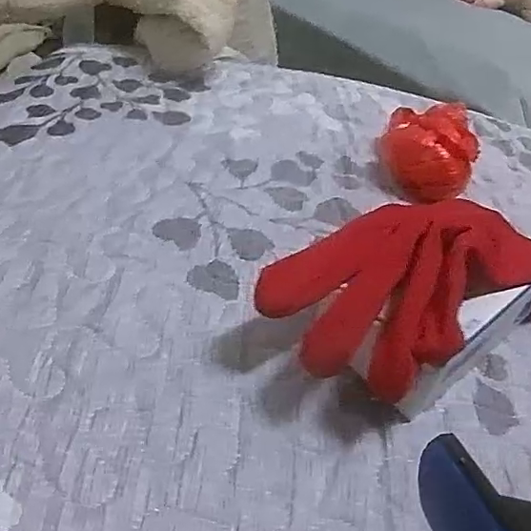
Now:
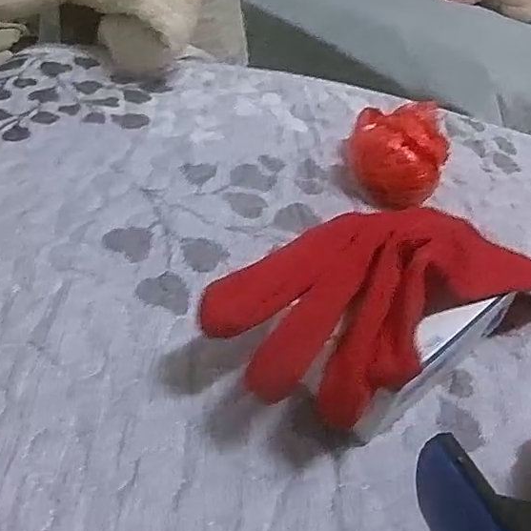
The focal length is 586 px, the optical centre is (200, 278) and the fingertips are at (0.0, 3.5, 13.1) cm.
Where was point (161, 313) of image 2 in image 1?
[212, 298]
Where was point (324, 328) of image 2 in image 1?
[371, 311]
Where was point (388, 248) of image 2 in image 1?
[431, 234]
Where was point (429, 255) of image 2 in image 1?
[468, 242]
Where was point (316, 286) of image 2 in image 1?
[362, 271]
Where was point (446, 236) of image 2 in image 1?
[483, 226]
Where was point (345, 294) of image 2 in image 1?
[390, 278]
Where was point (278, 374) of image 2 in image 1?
[329, 352]
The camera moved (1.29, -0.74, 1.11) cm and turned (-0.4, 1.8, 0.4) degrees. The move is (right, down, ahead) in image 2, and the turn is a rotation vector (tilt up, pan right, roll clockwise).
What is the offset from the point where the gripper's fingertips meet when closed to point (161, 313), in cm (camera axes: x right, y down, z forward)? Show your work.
In image 1: (212, 298)
Lens distortion: small
Without the rotation = (212, 298) rotated by (0.4, -1.8, -0.4) degrees = (194, 294)
Shift in x = 194 - 161 = 33 px
Pixels from centre = 194 - 200 = -6 px
Depth = (focal length × move right - pixels from centre × move ahead) / shift = (586 × 1.29 - (-6) × 1.11) / 33 = (755.94 - (-6.66)) / 33 = 762.6 / 33 = 23.1 cm
Right of the camera = (x - centre x) × depth / focal length = (161 - 200) × 23.1 / 586 = -1.5 cm
Down from the camera = (y - centre y) × depth / focal length = (313 - 278) × 23.1 / 586 = 1.4 cm
Offset = (right, down, depth) - fingertips = (-1.5, 1.4, 23.1) - (0.0, 3.5, 13.1) = (-1.5, -2.1, 10.0) cm
Is that point where the fingertips would close? no
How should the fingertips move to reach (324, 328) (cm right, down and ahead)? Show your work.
In image 1: (371, 311)
Lens distortion: too large to triangulate
Depth by eye ≈ 17.7 cm
Right of the camera = (x - centre x) × depth / focal length = (324 - 200) × 17.7 / 586 = 3.7 cm
Down from the camera = (y - centre y) × depth / focal length = (328 - 278) × 17.7 / 586 = 1.5 cm
Offset = (right, down, depth) - fingertips = (3.7, 1.5, 17.7) - (0.0, 3.5, 13.1) = (3.7, -2.0, 4.6) cm
Is that point where the fingertips would close? no
